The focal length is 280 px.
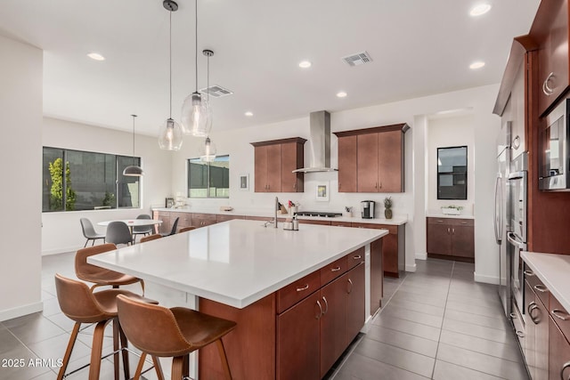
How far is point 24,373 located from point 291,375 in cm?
206

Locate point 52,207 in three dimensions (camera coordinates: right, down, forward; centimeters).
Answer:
(-500, 38, 600)

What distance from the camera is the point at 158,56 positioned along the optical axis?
3.21 metres

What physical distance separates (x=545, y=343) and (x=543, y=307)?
7.3 inches

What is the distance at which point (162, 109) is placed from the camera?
5.33 m

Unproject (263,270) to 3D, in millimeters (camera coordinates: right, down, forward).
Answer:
(-122, 449, 1560)

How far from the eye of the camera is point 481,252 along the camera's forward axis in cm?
412

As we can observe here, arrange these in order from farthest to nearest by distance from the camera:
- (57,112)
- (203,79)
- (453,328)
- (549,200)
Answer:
(57,112), (203,79), (453,328), (549,200)

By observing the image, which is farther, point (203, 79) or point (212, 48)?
point (203, 79)

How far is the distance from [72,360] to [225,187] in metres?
5.44

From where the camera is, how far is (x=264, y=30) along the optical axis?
2705 millimetres

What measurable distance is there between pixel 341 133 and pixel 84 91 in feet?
14.1

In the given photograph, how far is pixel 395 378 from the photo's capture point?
6.56 ft

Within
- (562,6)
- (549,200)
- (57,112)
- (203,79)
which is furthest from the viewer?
(57,112)

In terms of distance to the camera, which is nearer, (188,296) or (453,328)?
(188,296)

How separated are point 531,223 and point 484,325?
1.37 m

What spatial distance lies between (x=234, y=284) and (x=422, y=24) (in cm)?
281

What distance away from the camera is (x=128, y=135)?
734cm

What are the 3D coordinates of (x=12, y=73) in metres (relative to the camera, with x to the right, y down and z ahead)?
(-2.89, -1.24, 2.96)

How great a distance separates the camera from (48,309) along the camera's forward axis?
3.17m

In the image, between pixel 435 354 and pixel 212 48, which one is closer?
pixel 435 354

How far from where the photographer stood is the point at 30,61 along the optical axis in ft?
10.1

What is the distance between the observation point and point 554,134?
172cm
